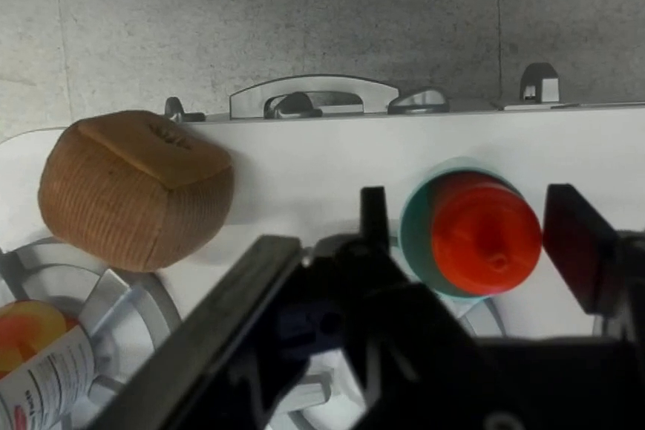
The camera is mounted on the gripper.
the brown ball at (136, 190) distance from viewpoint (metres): 0.21
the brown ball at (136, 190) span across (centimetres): 8
